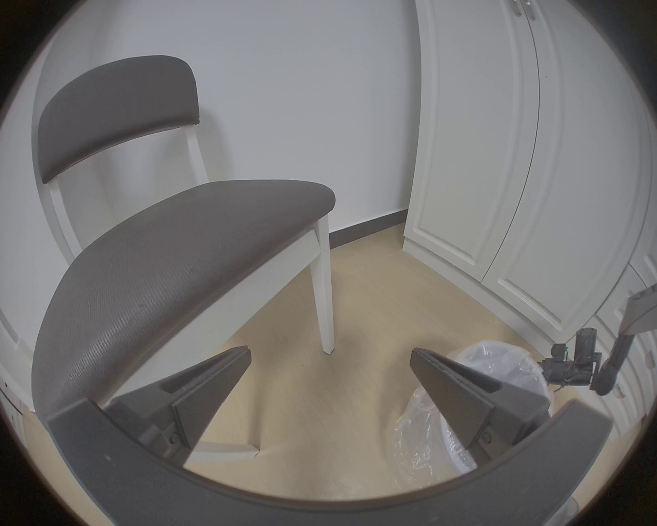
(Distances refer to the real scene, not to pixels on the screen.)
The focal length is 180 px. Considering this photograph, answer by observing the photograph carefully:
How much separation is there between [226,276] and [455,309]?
28.00 inches

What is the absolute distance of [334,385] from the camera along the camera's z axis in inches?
15.56

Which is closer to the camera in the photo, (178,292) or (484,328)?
(178,292)

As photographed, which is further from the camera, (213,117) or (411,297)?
(411,297)

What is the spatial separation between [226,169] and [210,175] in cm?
5.3

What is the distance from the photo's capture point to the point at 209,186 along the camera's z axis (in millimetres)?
284

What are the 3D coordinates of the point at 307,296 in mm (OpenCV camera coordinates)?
(-78, 119, 643)

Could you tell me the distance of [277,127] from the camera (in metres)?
0.47

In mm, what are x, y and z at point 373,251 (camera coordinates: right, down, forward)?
(224, -63, 854)

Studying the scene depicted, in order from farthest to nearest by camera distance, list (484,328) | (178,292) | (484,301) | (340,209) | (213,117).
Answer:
1. (340,209)
2. (484,301)
3. (484,328)
4. (213,117)
5. (178,292)

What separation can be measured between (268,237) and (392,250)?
0.81 metres

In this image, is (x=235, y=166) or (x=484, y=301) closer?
(x=235, y=166)

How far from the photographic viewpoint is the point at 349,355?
1.514ft

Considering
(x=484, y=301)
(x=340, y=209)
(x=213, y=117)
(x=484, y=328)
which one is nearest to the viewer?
(x=213, y=117)

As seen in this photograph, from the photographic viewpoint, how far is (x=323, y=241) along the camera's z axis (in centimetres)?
25.4

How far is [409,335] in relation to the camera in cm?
49.5

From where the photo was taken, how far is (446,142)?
450 millimetres

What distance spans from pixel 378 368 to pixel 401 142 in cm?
97.5

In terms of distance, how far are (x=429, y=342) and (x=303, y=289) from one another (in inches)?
18.80

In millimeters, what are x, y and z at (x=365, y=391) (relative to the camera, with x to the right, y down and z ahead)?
(93, 320, 379)

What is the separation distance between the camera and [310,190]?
0.20m

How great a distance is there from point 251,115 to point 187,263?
0.57 meters

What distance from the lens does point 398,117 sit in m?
0.66
